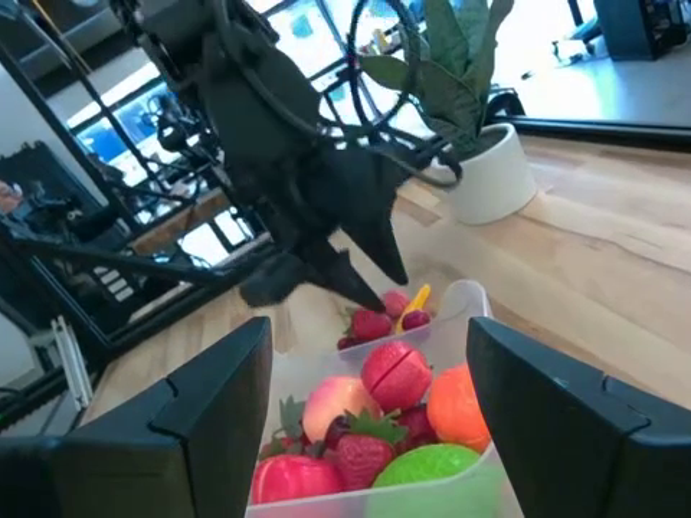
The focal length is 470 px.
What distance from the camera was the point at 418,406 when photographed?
29.6 cm

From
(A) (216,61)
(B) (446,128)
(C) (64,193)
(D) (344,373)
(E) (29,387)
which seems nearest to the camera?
(A) (216,61)

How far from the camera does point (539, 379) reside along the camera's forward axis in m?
0.078

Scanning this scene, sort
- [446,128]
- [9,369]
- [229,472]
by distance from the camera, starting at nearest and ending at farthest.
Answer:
[229,472]
[446,128]
[9,369]

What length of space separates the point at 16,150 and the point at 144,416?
14.193 feet

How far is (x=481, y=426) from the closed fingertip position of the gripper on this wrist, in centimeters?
18.7

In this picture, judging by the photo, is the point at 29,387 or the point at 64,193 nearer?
the point at 29,387

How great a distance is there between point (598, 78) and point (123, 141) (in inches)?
138.24

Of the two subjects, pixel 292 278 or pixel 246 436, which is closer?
pixel 246 436

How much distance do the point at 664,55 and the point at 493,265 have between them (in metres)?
3.512

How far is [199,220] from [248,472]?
1.768 metres

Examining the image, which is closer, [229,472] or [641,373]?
[229,472]

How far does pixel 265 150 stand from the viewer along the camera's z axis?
27.1cm

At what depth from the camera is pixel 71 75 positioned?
3.437 meters

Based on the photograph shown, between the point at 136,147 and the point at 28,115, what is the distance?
2.886 ft

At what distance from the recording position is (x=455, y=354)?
0.353 meters

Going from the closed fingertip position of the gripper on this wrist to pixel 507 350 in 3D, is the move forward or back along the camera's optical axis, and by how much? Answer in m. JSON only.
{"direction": "back", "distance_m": 0.021}

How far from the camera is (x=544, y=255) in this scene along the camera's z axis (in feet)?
1.349

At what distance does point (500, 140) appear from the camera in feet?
1.684

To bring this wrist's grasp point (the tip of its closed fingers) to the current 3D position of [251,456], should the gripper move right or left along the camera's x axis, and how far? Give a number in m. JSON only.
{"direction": "left", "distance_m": 0.026}

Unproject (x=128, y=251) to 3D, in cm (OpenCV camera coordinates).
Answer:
(-81.8, -3.0, 174.8)

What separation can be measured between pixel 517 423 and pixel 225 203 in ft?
5.760

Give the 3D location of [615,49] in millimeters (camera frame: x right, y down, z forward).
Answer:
(1889, -1467, 3281)

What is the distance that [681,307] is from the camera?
294 millimetres

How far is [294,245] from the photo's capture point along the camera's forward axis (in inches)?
13.17

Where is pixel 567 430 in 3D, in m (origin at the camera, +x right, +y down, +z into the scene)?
(0.034, 0.026, 0.071)

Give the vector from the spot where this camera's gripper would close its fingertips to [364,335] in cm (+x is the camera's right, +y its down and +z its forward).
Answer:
(0.9, 5.1, 31.6)
